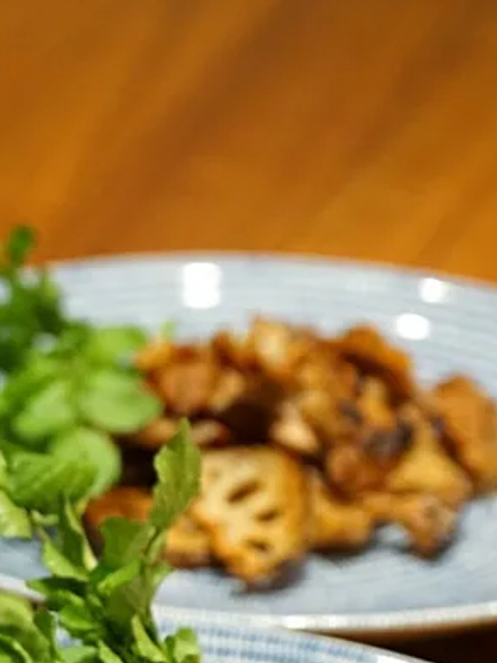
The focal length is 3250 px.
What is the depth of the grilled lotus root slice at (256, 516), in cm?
84.5
